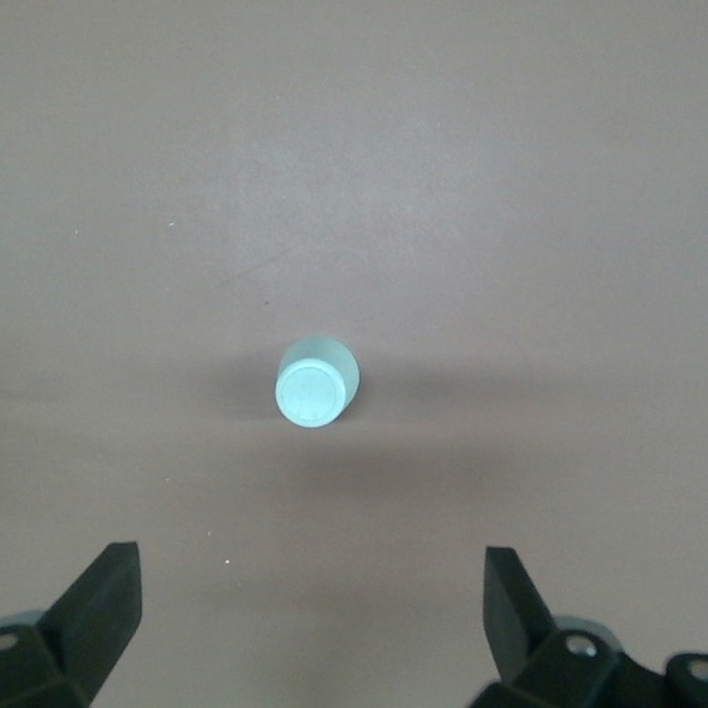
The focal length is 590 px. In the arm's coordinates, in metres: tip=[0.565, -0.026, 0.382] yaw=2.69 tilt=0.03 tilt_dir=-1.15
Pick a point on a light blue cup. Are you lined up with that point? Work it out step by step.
Light blue cup: pixel (317, 382)
Going straight down, the gripper lands at: (350, 383)
Error right in the image ≈ -0.025 m
Error up in the image ≈ 0.005 m
Image right, in the arm's axes = (cos(yaw), sin(yaw)) = (cos(2.69), sin(2.69)) = (-0.900, 0.436)
Image up, in the arm's axes = (-sin(yaw), cos(yaw)) = (-0.436, -0.900)
Move = error right × image right + error up × image up = -0.025 × (-0.900, 0.436) + 0.005 × (-0.436, -0.900) = (0.020, -0.015) m
Goal = tip + move = (0.565, -0.026) + (0.020, -0.015) = (0.585, -0.041) m
Length of the move = √(0.020² + (-0.015)²) = 0.025 m
Lined up (within 0.02 m)? 0.025 ≥ 0.02, so no
